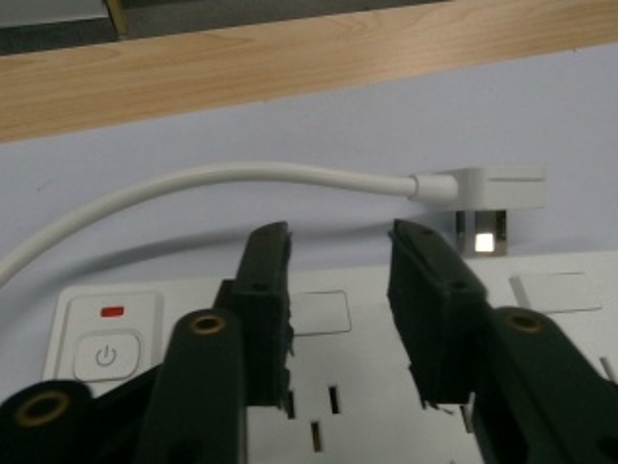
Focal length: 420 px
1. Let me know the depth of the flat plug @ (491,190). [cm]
15.6 cm.
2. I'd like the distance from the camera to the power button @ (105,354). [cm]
11.9 cm.
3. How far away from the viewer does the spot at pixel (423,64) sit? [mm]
283 mm.
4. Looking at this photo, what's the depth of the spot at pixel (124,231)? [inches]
6.8 in.
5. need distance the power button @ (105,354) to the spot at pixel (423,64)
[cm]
25.9 cm.
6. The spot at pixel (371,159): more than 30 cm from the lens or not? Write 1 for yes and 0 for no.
0
